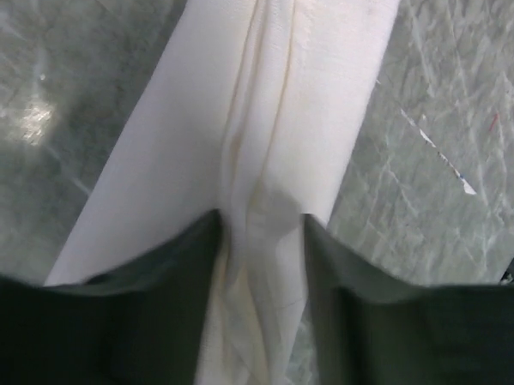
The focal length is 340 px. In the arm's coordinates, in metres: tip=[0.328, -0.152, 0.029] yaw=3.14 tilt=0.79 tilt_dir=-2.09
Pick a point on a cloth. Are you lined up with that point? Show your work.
Cloth: pixel (243, 125)
Spot straight below the gripper: (257, 219)
Error right in the picture: about -0.004 m
Error up in the picture: about 0.042 m
Picture right, in the arm's axes = (cos(yaw), sin(yaw)) = (cos(3.14), sin(3.14)) = (-1.000, 0.002)
Picture up, in the arm's axes = (-sin(yaw), cos(yaw)) = (-0.002, -1.000)
Move = error right * picture right + error up * picture up = -0.004 * (-1.000, 0.002) + 0.042 * (-0.002, -1.000) = (0.004, -0.042) m
Goal = tip + move = (0.328, -0.152) + (0.004, -0.042) = (0.332, -0.194) m
Length of the move = sqrt(0.004^2 + (-0.042)^2) = 0.042 m
Lined up (within 0.02 m)? 0.042 >= 0.02, so no
